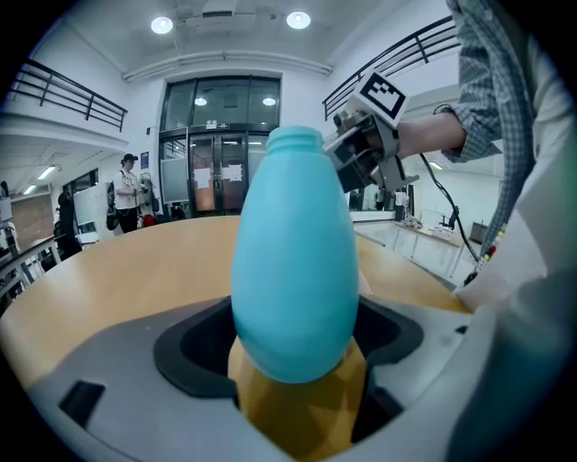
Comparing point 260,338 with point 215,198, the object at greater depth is point 215,198.
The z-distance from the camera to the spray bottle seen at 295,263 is 7 cm.
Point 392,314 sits 6 cm from the camera.
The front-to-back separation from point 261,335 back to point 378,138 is 6 cm.
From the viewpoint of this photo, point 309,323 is 7 cm away.
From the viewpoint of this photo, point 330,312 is 7 cm away.
